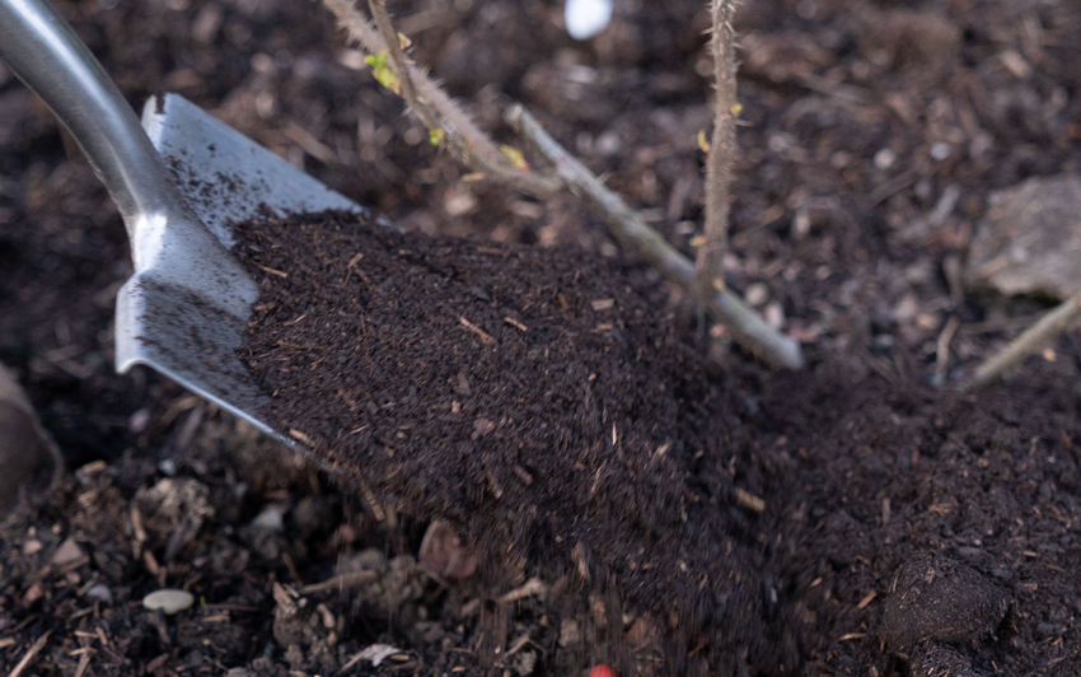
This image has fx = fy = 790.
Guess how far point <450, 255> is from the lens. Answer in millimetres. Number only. 332
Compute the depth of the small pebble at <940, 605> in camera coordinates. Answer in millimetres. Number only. 279
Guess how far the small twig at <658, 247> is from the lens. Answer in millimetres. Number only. 377
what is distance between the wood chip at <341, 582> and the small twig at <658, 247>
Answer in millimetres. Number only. 206
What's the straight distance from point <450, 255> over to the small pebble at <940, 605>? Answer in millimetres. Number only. 226
